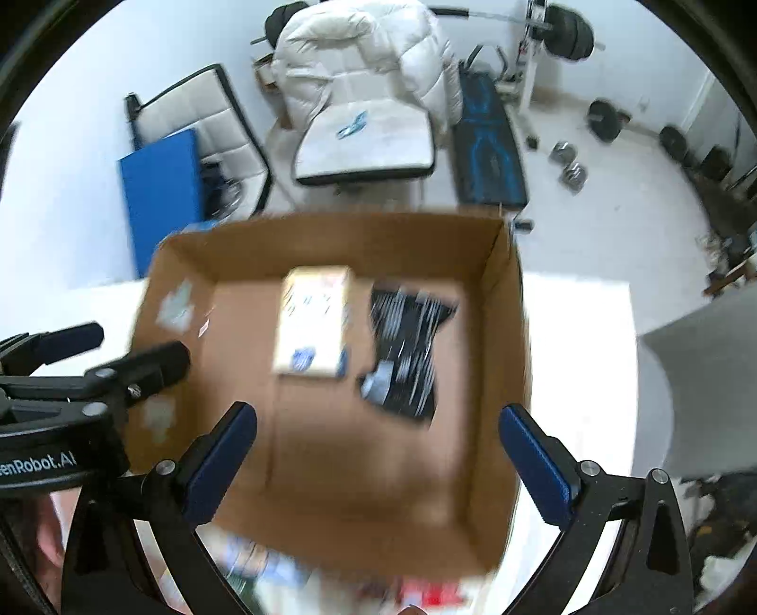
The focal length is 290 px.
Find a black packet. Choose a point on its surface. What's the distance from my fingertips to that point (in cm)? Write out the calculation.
Where the fingertips would meet: at (381, 402), depth ~ 12.9 cm
Black packet: at (407, 350), depth ~ 21.1 cm
Ahead = object depth - fingertip depth = 21.1 - 12.9 = 8.2 cm
Right of the fingertips ~ 1.9 cm
Down from the fingertips ~ -1.5 cm
Straight-line distance = sqrt(ahead**2 + right**2 + down**2) = sqrt(8.2**2 + 1.9**2 + (-1.5)**2) = 8.5 cm
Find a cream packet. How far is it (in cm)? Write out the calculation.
Position in the image: (315, 322)
Opposite edges: (308, 376), (316, 267)
Size in pixels = sqrt((316 - 308)**2 + (376 - 267)**2) = 109 px
Actual size ~ 8.5 cm
Depth = focal length * actual size / size in pixels = 290 * 8.5 / 109 = 22.6 cm
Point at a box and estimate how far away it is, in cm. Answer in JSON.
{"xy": [502, 341], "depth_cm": 17.8}
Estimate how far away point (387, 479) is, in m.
0.211
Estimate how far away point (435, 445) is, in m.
0.214
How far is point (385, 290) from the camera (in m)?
0.236
